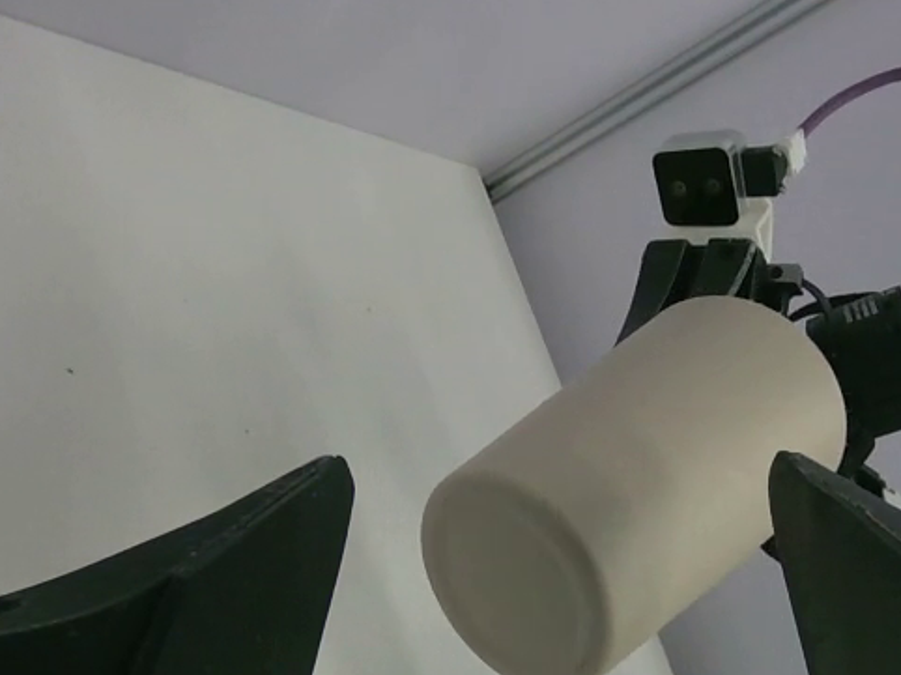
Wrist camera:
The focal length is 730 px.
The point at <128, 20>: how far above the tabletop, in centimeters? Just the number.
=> 3.3
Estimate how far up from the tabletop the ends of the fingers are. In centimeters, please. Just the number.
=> 33.2
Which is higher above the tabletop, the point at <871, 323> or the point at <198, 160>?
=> point at <871, 323>
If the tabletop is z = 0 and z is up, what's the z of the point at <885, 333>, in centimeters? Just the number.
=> 38.4
